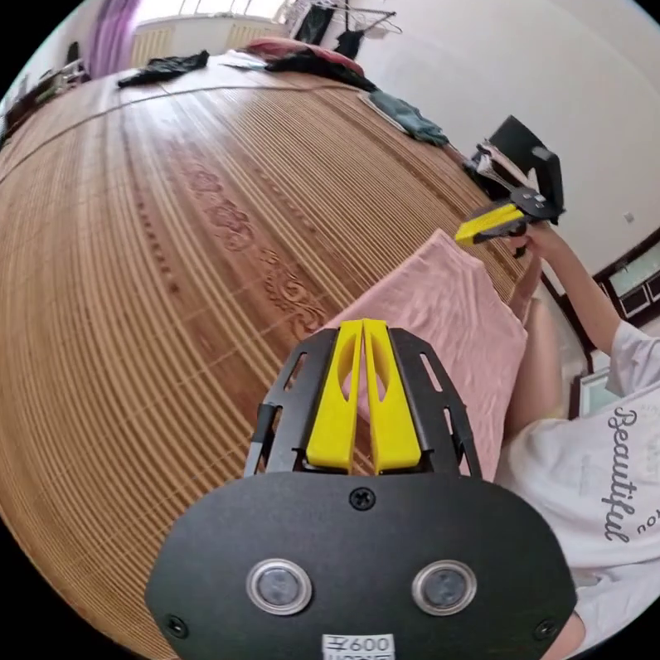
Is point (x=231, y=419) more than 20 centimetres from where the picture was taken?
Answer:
yep
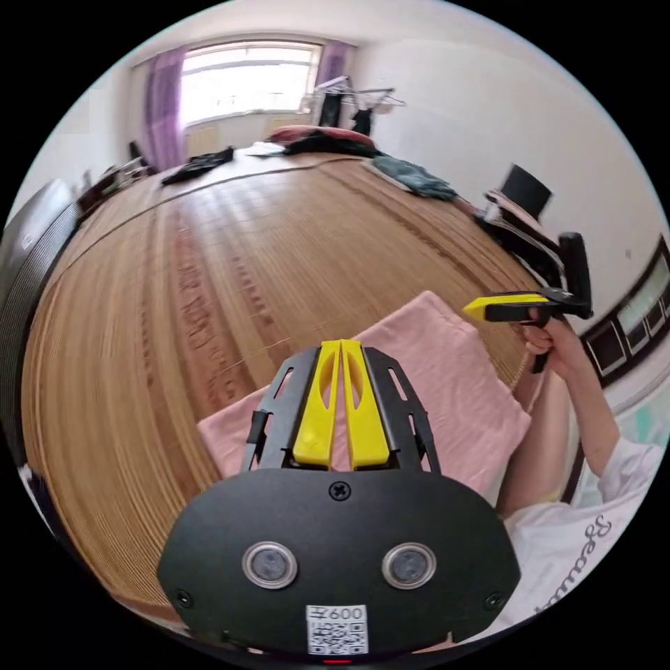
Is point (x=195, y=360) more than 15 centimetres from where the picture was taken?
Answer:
yep
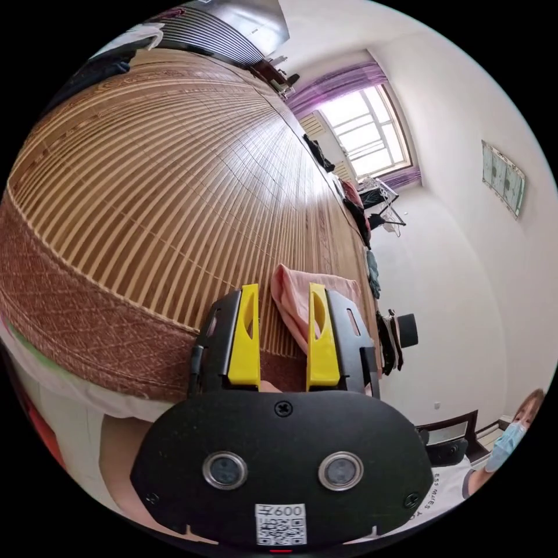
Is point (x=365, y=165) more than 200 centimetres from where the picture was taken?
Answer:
yep
